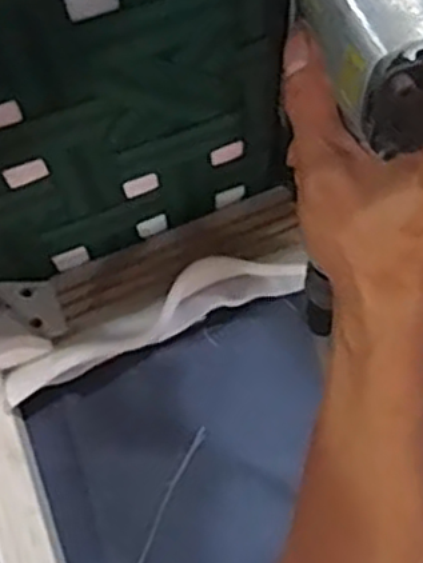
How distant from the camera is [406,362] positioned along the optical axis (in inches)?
13.42

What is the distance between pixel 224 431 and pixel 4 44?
1.194 feet

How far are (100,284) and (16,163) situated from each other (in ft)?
0.610

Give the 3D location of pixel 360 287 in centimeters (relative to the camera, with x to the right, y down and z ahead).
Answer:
(6.0, 0.2, 34.0)

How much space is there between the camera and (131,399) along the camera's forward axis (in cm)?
72.0

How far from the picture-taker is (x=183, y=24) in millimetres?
505

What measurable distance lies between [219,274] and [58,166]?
176 millimetres

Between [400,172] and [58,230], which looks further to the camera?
[58,230]

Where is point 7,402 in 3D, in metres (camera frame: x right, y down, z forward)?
(-0.156, 0.092, 0.673)

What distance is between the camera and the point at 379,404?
13.31 inches

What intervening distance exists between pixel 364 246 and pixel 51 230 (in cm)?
37.3

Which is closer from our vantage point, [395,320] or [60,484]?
[395,320]

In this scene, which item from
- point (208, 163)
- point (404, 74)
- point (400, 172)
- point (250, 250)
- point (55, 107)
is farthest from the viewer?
point (250, 250)

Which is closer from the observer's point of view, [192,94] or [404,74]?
[404,74]

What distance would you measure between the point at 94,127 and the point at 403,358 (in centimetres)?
30.2

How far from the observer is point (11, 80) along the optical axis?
0.493m

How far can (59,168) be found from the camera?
589mm

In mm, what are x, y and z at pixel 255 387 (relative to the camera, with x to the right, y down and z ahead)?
(37, 86, 702)

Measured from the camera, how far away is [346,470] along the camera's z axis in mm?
342

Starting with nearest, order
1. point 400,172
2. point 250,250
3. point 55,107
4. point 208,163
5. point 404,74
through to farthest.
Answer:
point 404,74, point 400,172, point 55,107, point 208,163, point 250,250

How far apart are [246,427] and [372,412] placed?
363 mm

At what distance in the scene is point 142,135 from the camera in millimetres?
593

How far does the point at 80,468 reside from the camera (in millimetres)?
706
